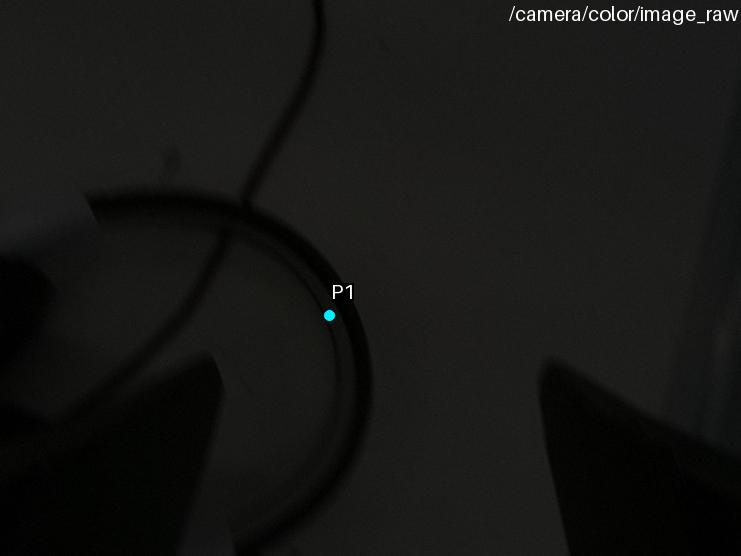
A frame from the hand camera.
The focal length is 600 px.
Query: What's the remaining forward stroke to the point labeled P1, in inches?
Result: 3.4
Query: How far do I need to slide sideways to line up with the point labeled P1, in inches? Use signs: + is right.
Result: -1.1
